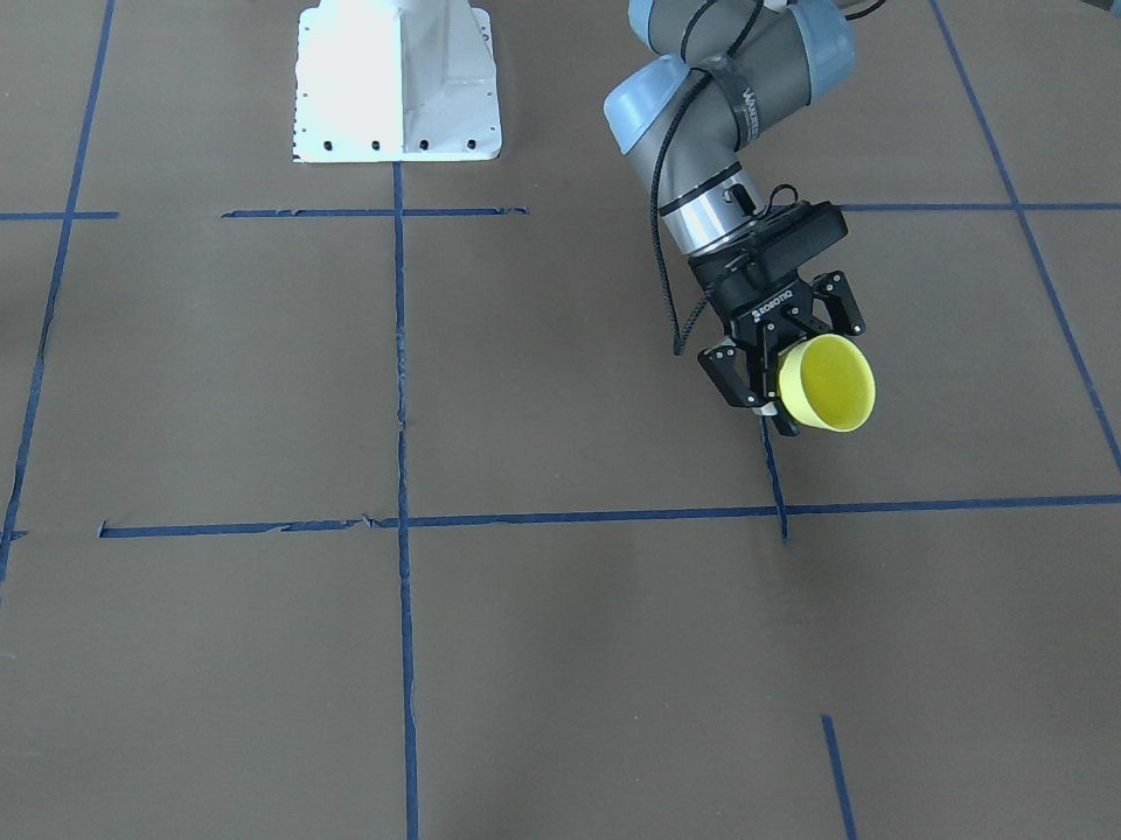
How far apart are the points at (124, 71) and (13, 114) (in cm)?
15.0
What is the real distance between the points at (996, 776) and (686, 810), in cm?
29.9
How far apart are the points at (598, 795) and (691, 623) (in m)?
0.19
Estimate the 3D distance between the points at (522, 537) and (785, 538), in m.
0.28
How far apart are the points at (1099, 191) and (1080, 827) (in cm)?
80.1
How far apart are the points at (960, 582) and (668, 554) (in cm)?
30.5
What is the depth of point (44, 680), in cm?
75.8
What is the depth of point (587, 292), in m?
0.96
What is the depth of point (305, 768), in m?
0.73
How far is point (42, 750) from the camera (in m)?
0.73
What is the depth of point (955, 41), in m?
1.18
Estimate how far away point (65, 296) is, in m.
0.92
